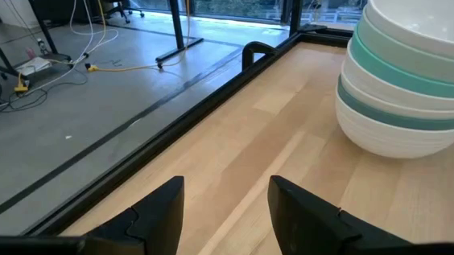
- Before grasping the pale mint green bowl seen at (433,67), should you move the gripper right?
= Yes
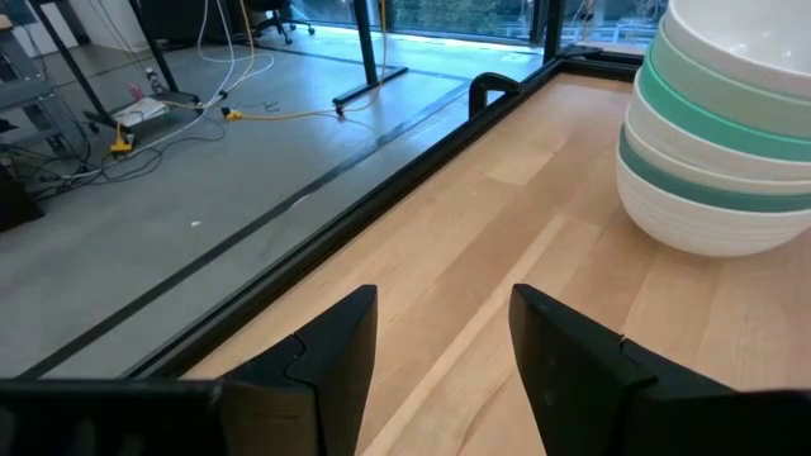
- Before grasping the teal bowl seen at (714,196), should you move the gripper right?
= Yes
